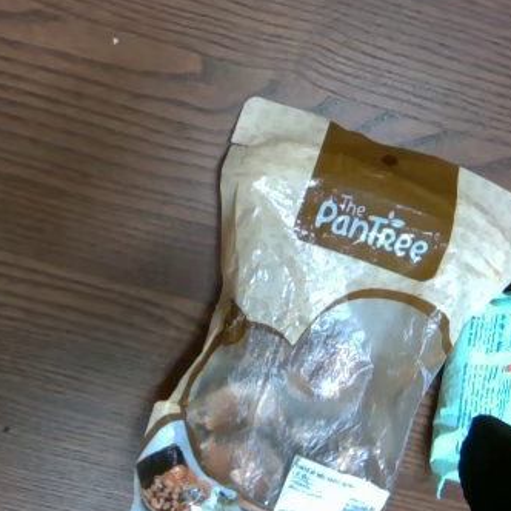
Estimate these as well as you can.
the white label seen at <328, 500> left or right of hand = right
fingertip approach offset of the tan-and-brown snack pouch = 5.6 in
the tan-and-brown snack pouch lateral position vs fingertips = right by 2.9 in
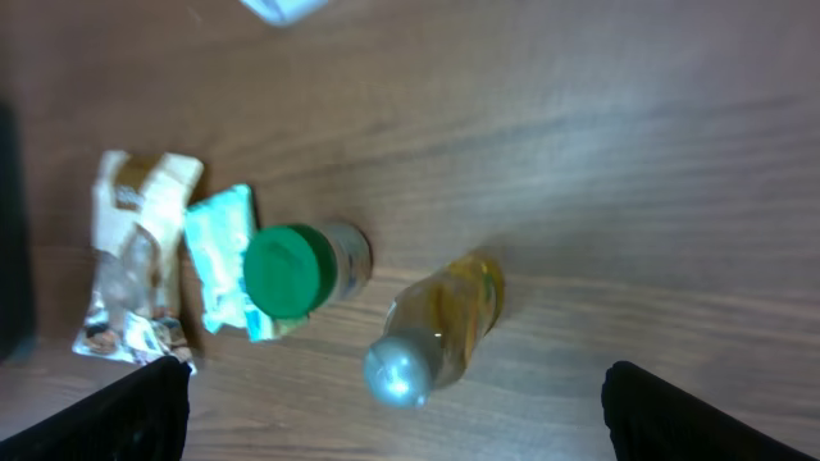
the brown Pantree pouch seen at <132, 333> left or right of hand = left
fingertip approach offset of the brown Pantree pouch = 10.2 in
